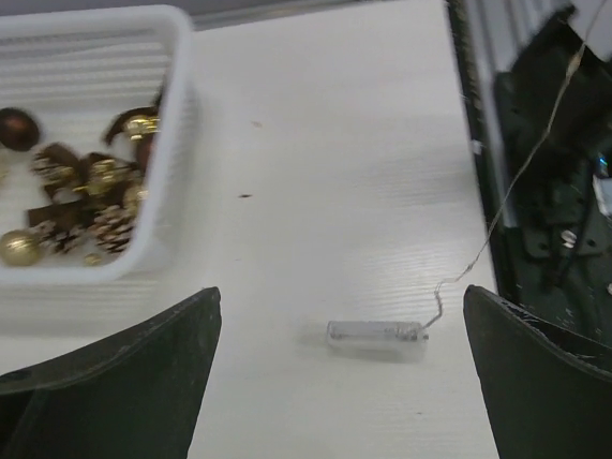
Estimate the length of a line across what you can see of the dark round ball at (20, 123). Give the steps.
True size: about 4.4 cm
Edge pixels: (20, 109), (20, 151)
Apparent size = 151 - 109 = 42 px
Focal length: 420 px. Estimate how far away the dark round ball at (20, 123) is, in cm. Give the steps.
Depth = focal length * true size / apparent size = 420 * 4.4 / 42 = 44.0 cm
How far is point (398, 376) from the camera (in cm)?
35.4
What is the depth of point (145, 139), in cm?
41.6
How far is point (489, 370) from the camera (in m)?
0.13
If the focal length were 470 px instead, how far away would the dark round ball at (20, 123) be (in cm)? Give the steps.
Depth = focal length * true size / apparent size = 470 * 4.4 / 42 = 49.2 cm
